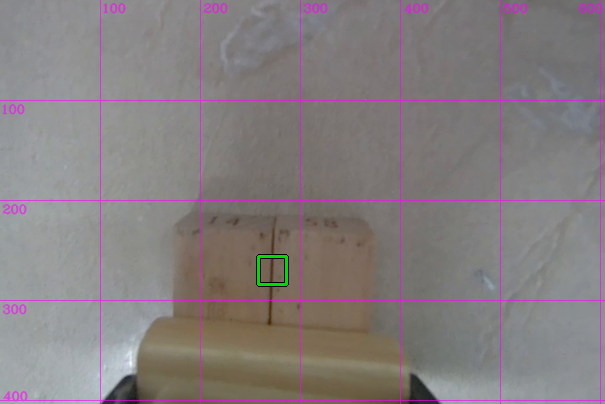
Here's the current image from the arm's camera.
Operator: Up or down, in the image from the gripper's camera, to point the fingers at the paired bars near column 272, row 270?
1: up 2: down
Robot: 1
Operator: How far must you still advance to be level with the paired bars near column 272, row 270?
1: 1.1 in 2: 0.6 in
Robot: 2
